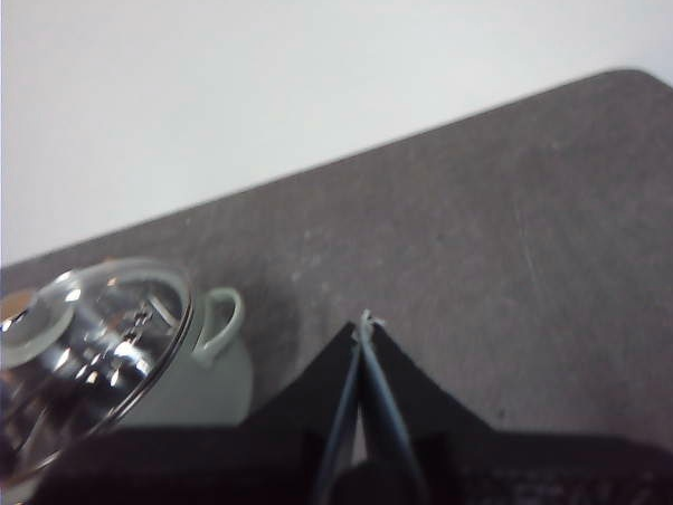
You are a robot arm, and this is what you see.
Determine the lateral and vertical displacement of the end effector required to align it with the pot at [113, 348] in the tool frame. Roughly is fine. left 9 in; down 8 in
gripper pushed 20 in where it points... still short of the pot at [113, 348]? no
